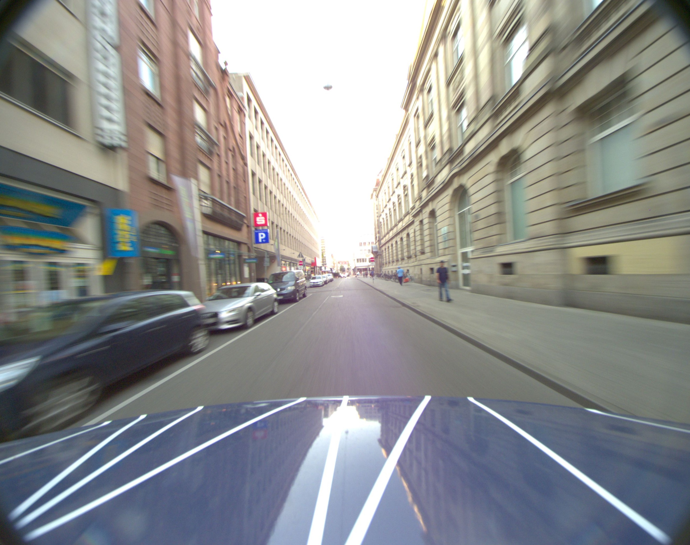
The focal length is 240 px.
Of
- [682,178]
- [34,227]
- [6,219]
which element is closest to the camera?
[682,178]

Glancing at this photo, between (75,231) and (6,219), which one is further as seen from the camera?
(75,231)

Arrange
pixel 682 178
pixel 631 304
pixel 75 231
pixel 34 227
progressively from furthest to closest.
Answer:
pixel 75 231 > pixel 34 227 > pixel 631 304 > pixel 682 178

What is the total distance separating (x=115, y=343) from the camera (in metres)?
3.25

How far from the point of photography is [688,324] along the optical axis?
463cm

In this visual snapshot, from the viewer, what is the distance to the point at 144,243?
9824 mm

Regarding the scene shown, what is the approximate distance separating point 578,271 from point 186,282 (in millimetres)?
15224

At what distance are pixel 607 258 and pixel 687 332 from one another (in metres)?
2.05

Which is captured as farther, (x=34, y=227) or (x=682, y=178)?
(x=34, y=227)

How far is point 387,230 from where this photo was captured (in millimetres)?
42628

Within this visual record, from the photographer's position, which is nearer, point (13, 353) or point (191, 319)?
point (13, 353)

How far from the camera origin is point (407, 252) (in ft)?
96.5

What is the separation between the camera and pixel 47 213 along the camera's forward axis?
6815 mm

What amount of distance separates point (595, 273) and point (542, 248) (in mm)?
1543

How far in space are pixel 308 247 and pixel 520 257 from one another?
1848 inches

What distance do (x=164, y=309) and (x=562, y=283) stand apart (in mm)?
10101

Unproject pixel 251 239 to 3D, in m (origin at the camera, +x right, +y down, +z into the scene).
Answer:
(-7.99, -3.03, 20.36)

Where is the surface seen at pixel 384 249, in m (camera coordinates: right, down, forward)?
(7.42, -4.92, 46.79)

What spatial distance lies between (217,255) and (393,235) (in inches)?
1074

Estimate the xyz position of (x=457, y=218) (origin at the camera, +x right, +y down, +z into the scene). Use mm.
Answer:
(6792, -3456, 14862)

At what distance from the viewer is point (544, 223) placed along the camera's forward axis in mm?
7874

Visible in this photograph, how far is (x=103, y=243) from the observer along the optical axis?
7897mm

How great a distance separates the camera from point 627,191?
624 cm
